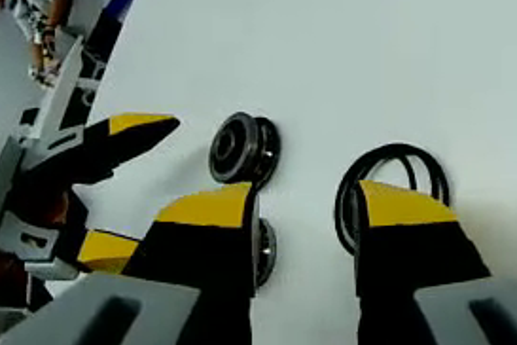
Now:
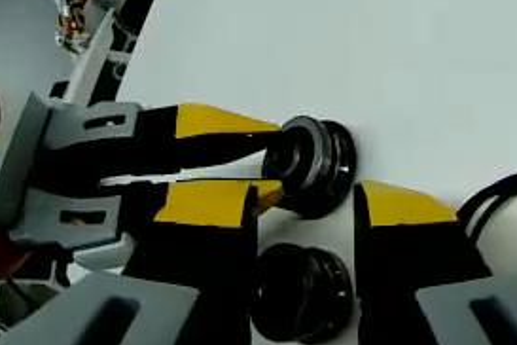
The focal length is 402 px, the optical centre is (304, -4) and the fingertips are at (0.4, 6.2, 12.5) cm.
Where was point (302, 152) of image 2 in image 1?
[236, 139]
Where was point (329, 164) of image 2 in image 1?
[256, 148]
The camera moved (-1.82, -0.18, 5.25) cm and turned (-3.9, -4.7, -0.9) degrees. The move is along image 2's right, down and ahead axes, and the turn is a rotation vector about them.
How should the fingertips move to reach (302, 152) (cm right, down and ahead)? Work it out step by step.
In image 1: (236, 139)
Lens distortion: small
With the camera's turn undone = (236, 139) rotated by (3.9, 4.7, 0.9) degrees = (269, 107)
Parallax in y = 107 − 152 = -45 px
Pixels from centre = 107 − (-4) = 111 px
Depth = (focal length × move down − pixels from centre × move ahead) ÷ parallax = (402 × (-0.18) − 111 × 5.25) ÷ (-45) = (-72.36 − 582.75) ÷ (-45) = -655.11 ÷ (-45) = 14.6 cm
Right of the camera ≈ -0.1 cm
Down from the camera ≈ 6.0 cm
From the fingertips = (right, down, depth) − fingertips = (-0.1, 6.0, 14.6) − (0.4, 6.2, 12.5) = (-0.5, -0.2, 2.1) cm
If I closed now, would that point be between the fingertips? no
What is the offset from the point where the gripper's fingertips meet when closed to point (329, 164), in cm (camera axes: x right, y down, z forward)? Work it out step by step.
In image 1: (256, 148)
Lens distortion: large, but it mostly cancels out here
With the camera's turn undone = (256, 148) rotated by (3.9, 4.7, 0.9) degrees = (288, 116)
Parallax in y = 116 − 164 = -48 px
Pixels from centre = 116 − (-4) = 120 px
Depth = (focal length × move down − pixels from centre × move ahead) ÷ parallax = (402 × (-0.18) − 120 × 5.25) ÷ (-48) = (-72.36 − 630) ÷ (-48) = -702.36 ÷ (-48) = 14.6 cm
Right of the camera ≈ 1.0 cm
Down from the camera ≈ 6.5 cm
From the fingertips = (right, down, depth) − fingertips = (1.0, 6.5, 14.6) − (0.4, 6.2, 12.5) = (0.6, 0.3, 2.1) cm
If I closed now, would that point be between the fingertips? no
